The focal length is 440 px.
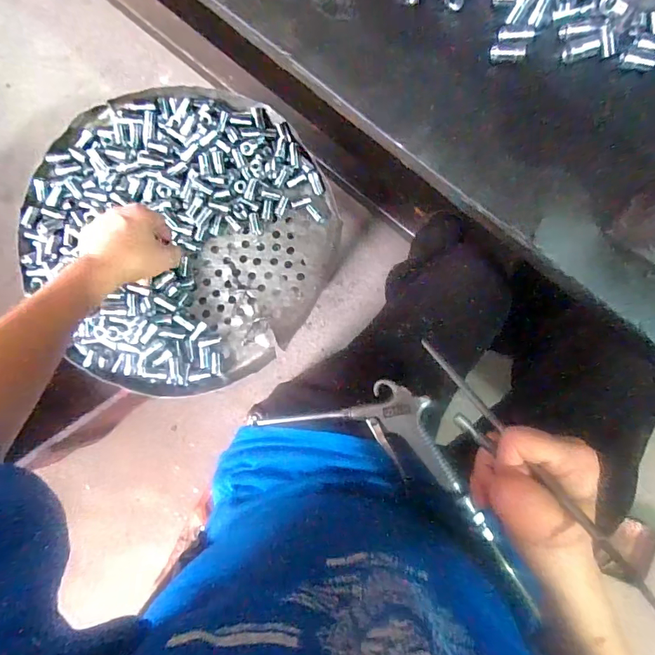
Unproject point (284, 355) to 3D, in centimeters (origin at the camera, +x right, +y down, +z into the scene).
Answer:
(-9.1, 5.9, 95.4)

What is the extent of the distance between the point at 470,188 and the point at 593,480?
0.799ft

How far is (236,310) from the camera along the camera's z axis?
1.870 ft

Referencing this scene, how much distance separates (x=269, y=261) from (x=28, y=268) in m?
0.294

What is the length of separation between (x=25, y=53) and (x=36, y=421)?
842 millimetres

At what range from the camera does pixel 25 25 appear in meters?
1.065

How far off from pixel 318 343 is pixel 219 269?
0.405m

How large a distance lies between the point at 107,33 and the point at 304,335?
2.767 feet

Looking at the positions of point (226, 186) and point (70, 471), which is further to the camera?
point (70, 471)

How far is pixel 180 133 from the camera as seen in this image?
1.866ft

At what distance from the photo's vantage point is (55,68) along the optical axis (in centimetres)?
105.0

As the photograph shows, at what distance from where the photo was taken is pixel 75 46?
1053 millimetres

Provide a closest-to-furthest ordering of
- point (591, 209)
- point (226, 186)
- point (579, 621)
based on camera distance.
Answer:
1. point (579, 621)
2. point (591, 209)
3. point (226, 186)

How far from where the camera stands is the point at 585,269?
0.357 meters

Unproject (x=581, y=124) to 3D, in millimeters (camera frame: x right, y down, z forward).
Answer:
(216, -173, 361)

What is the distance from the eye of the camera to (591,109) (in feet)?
1.181

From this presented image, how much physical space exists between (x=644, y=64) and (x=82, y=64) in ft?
3.787

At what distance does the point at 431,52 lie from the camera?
38.0cm

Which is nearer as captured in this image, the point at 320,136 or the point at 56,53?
the point at 320,136

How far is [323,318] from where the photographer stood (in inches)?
37.71

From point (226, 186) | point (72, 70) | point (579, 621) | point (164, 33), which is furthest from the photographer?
point (72, 70)

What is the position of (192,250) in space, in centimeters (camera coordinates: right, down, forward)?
(-17.5, -10.1, 58.4)
